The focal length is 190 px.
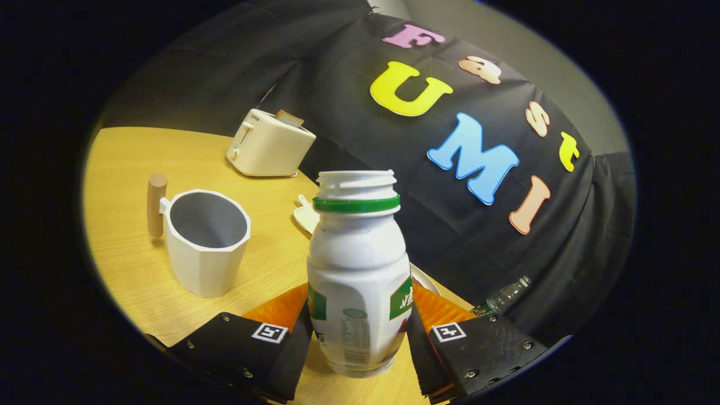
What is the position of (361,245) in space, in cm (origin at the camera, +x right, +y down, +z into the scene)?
(0.0, 2.1, 8.1)

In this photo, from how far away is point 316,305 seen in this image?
0.085m

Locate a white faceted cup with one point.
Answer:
[205,241]

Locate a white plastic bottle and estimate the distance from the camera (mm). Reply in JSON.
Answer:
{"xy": [358, 265], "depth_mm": 78}

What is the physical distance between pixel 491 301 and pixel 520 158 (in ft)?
2.349

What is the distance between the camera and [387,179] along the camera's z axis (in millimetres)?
89

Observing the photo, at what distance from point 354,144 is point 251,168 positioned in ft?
1.551

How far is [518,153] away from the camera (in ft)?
1.968

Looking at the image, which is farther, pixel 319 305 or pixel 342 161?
pixel 342 161

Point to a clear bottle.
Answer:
(508, 293)

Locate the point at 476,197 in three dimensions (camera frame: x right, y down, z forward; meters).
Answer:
(0.475, -0.028, 0.674)

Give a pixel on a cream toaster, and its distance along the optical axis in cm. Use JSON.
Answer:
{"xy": [269, 144], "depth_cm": 42.4}

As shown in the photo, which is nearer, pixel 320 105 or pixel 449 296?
pixel 449 296

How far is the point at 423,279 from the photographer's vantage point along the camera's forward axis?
0.440 meters

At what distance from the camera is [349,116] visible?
775 mm

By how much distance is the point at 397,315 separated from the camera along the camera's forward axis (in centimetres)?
8.3

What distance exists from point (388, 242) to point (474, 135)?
810mm

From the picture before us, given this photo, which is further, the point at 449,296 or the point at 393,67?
the point at 393,67

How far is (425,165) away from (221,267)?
74.3cm

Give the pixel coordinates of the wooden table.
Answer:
(132, 166)

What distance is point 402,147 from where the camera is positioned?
2.401 feet

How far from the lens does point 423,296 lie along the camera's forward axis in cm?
10.8
